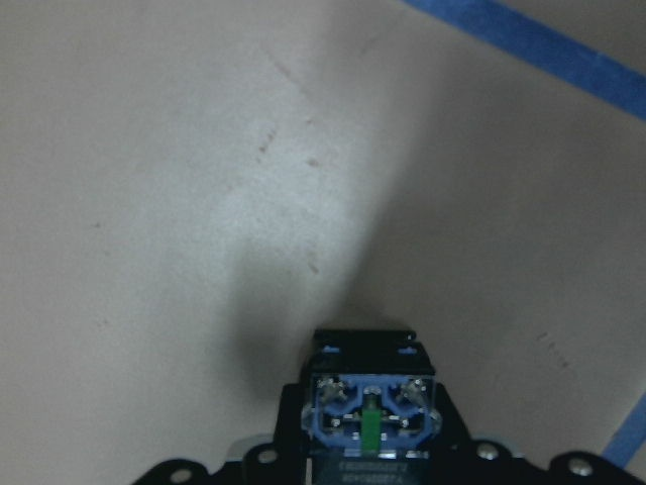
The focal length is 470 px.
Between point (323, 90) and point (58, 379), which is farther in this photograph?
point (58, 379)

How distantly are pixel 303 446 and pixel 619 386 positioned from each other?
10.6 cm

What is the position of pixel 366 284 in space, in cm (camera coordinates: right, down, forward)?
(1.3, 1.2, 14.6)

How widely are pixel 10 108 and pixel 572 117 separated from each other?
0.532 feet

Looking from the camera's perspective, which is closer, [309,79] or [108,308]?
[309,79]

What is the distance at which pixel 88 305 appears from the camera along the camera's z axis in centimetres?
15.3

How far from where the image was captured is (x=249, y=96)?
0.13 m

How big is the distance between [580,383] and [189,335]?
0.13 meters

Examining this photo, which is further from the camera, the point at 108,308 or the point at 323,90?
the point at 108,308

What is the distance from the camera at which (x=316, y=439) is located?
0.402ft

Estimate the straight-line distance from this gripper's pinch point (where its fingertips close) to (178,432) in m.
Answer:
0.06

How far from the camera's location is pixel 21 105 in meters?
0.14

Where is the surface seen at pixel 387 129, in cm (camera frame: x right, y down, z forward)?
(1.7, -3.3, 13.4)

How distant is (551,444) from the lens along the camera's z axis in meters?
0.16

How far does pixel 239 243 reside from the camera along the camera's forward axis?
0.14 m

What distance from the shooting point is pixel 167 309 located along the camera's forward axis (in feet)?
0.50

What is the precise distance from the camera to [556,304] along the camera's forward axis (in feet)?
0.47

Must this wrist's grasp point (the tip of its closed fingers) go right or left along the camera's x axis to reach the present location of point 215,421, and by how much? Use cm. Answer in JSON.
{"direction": "left", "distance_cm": 5.0}

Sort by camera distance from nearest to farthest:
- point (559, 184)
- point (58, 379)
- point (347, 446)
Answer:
1. point (347, 446)
2. point (559, 184)
3. point (58, 379)

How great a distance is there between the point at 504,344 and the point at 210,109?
0.12 m

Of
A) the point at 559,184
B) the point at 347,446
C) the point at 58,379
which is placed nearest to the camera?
the point at 347,446

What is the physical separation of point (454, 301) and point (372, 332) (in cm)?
2.7

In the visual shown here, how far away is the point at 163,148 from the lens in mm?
138

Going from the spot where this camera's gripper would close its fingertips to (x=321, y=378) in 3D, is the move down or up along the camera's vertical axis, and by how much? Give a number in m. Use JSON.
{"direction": "up", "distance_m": 0.022}

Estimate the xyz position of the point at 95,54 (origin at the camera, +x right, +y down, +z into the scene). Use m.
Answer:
(-0.065, -0.054, 0.133)

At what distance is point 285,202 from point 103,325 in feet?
0.24

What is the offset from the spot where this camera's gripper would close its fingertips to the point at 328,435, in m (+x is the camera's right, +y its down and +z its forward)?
(-0.012, -0.007, -0.038)
